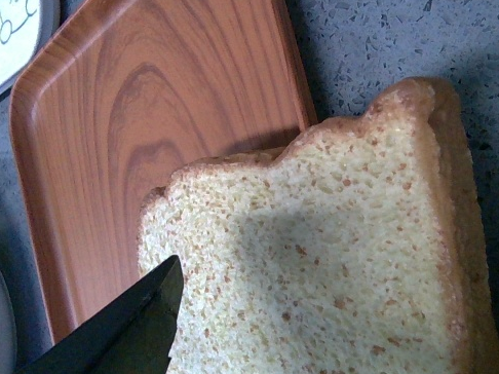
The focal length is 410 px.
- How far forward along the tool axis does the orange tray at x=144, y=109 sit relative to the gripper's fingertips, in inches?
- Approx. 3.8 in
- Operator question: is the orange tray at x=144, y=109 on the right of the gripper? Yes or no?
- No
